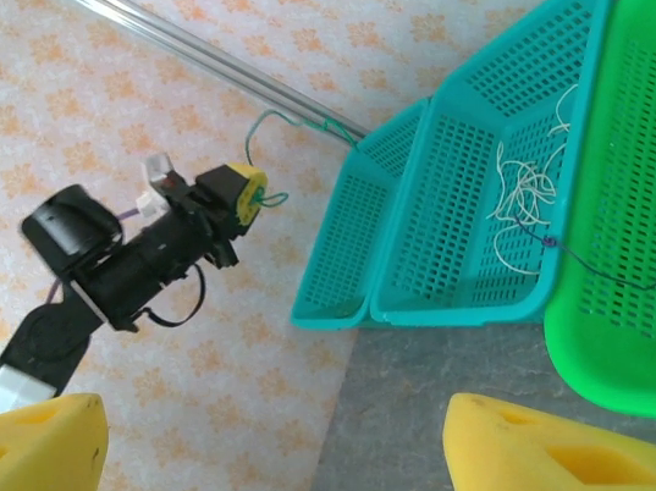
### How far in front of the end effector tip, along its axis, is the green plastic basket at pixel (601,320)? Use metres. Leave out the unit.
0.204

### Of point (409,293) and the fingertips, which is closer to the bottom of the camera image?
the fingertips

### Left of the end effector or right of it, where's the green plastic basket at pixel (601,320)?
right

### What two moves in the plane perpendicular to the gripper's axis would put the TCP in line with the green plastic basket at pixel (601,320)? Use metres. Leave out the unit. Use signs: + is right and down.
0.229, 0.126

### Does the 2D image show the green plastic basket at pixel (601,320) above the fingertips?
yes

